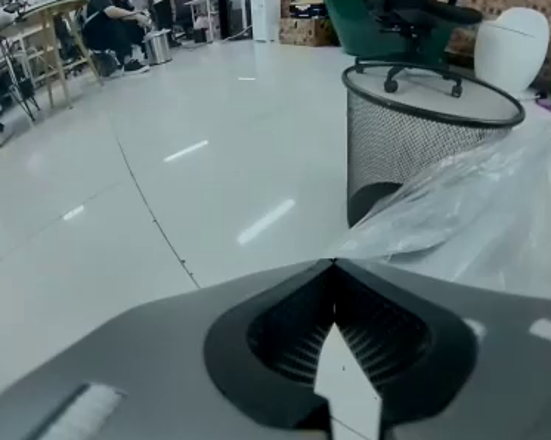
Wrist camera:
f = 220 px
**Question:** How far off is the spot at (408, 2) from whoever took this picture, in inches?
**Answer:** approximately 20.3 in

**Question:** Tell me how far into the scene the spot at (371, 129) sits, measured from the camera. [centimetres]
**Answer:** approximately 20.6 cm

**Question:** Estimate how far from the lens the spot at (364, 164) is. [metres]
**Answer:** approximately 0.262 m

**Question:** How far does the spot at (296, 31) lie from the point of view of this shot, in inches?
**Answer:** approximately 74.7 in

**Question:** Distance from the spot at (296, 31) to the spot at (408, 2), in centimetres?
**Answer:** approximately 184.4 cm

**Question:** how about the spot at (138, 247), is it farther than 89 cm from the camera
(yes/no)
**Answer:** no

